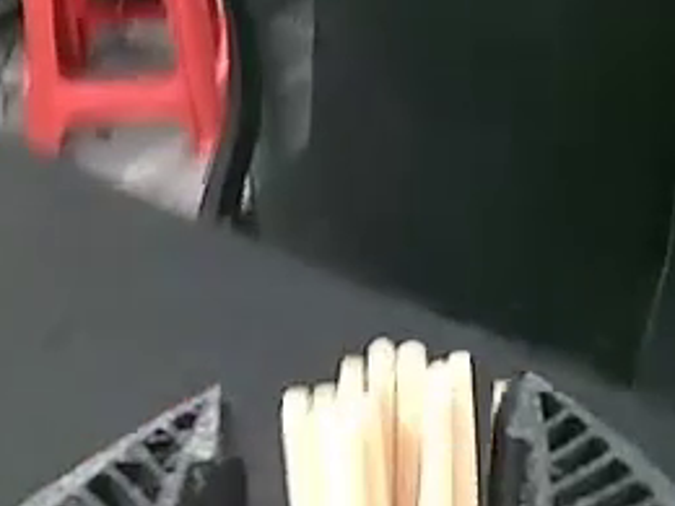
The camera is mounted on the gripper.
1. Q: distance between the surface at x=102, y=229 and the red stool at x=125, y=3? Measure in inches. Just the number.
57.2
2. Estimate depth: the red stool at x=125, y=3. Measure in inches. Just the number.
76.4
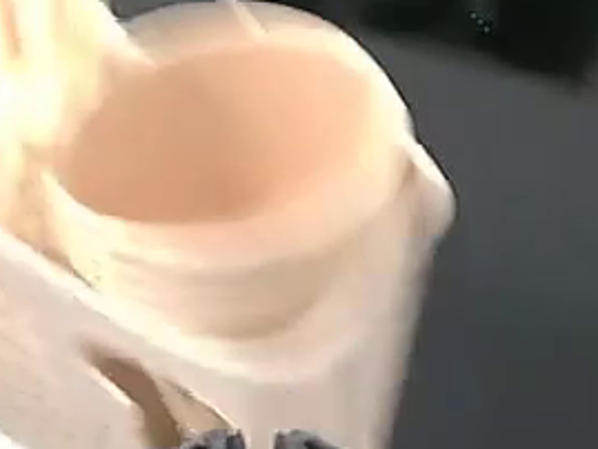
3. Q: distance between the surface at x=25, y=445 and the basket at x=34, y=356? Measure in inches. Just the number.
3.3
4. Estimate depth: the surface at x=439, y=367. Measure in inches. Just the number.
14.5
